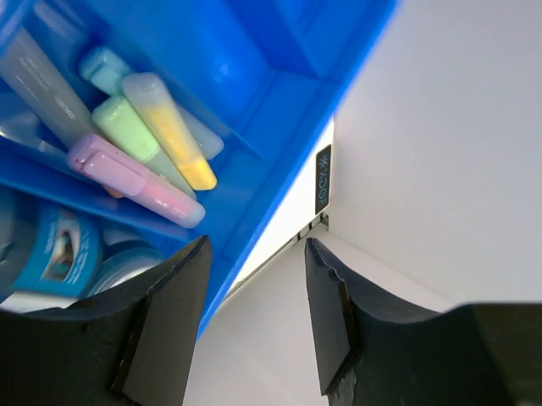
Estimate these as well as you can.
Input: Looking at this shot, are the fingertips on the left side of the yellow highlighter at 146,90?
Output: no
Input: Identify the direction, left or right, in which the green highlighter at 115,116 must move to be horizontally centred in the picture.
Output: right
